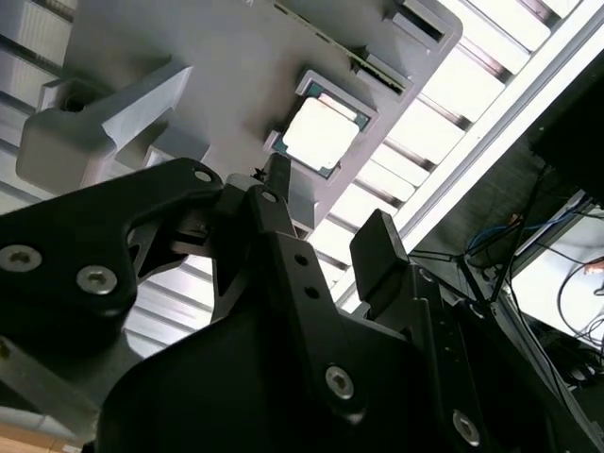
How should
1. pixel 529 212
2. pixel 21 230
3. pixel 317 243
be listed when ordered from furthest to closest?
pixel 529 212 → pixel 317 243 → pixel 21 230

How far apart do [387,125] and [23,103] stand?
0.269m

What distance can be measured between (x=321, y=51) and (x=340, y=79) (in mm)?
22

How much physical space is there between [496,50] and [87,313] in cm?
28.2

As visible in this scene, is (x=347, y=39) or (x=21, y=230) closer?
(x=21, y=230)

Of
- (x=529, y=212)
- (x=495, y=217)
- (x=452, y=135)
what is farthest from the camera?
(x=495, y=217)

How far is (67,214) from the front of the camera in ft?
0.241

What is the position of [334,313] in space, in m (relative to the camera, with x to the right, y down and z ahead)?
(0.007, 0.018, 0.078)

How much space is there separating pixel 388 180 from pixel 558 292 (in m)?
1.325

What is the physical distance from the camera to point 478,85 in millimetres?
260

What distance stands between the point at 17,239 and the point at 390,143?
0.259 metres

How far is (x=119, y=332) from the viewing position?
0.067 meters

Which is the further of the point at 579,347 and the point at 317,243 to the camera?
the point at 579,347

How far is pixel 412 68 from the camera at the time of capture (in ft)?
0.812

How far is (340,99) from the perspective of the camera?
0.819 feet

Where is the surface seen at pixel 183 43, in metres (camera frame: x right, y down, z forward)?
(-0.077, -0.119, 0.244)

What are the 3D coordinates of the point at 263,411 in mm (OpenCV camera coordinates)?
(-6, 30, 60)

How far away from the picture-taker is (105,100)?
0.166 m

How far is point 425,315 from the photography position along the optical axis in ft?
0.310

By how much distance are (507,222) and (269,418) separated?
1.433 meters

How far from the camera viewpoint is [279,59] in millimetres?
248

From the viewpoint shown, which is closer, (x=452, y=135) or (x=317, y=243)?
(x=452, y=135)

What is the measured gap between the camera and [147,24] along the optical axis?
9.38 inches
